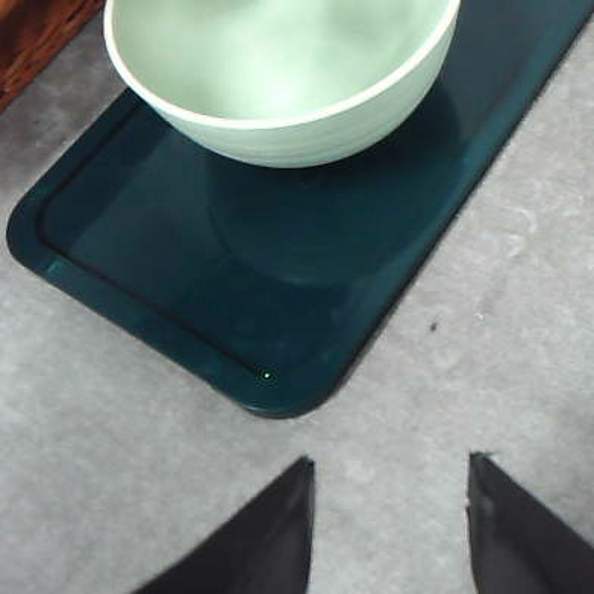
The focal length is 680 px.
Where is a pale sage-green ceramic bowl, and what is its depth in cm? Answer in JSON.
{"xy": [290, 65], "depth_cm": 30.1}
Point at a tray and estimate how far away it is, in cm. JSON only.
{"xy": [259, 276], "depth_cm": 26.9}
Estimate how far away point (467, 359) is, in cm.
24.9
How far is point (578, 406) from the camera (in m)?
0.238
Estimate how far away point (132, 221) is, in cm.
28.7
